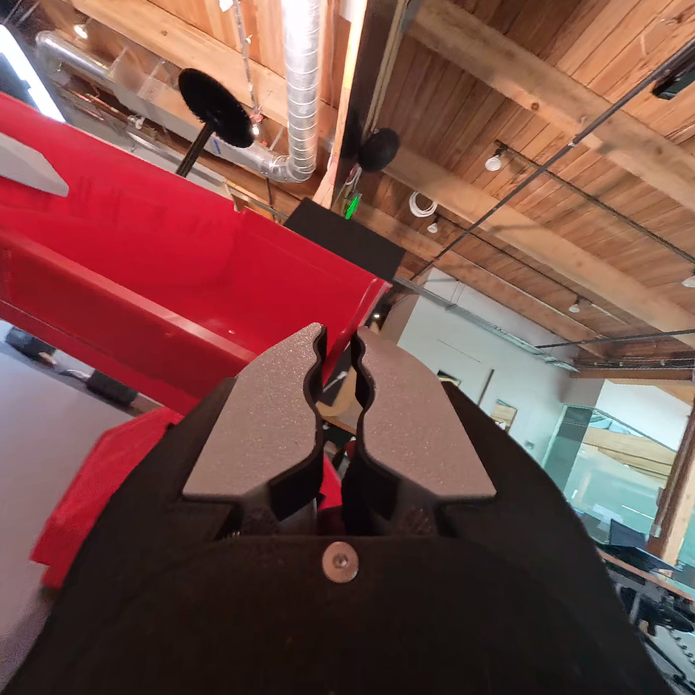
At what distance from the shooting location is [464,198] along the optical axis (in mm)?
3312

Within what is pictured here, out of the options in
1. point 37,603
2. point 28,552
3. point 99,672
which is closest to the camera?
point 99,672

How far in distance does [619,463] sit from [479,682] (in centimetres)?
618.8

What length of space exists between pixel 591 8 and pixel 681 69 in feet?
2.181

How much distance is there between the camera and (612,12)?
5.834 feet

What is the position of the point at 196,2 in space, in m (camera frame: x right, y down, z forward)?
(-1.384, -3.137, 2.787)

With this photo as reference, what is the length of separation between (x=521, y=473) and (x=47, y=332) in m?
0.187

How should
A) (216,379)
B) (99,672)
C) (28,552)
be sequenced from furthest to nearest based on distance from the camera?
(28,552) > (216,379) > (99,672)

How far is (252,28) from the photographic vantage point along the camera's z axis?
9.069 feet

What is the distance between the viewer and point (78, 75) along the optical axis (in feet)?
12.420

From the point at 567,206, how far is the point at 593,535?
4288mm

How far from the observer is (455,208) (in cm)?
331.9

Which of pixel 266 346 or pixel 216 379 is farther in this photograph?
pixel 266 346

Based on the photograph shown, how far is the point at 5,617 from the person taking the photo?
17.0 centimetres

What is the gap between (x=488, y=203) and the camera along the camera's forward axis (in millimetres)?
3336

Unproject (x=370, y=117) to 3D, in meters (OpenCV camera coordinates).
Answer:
(0.195, -2.023, 2.734)

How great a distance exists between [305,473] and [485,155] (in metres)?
3.657

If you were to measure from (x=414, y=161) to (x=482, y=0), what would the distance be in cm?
131.2

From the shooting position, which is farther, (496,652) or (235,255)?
(235,255)

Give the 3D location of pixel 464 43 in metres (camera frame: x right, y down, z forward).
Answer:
(0.747, -1.963, 2.024)

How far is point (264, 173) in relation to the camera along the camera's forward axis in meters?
3.417

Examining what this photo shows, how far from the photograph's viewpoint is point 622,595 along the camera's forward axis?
2410mm

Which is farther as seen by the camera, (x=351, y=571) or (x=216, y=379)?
(x=216, y=379)
